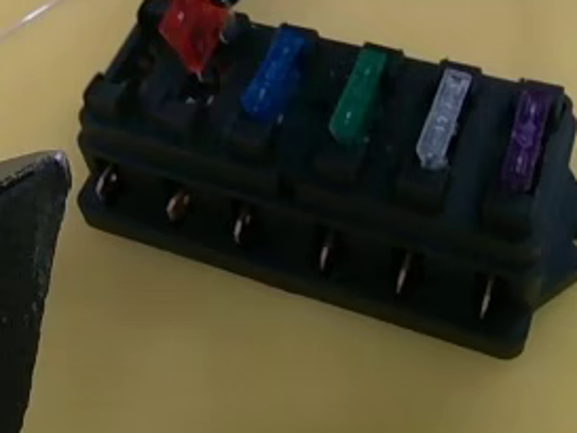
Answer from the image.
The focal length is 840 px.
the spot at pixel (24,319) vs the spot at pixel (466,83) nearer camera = spot at pixel (24,319)
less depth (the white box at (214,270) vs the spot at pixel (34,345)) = not in this picture
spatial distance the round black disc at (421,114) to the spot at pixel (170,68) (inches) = not found
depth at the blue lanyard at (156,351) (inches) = not in view
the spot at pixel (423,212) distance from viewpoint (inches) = 6.1
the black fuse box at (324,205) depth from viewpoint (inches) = 6.3
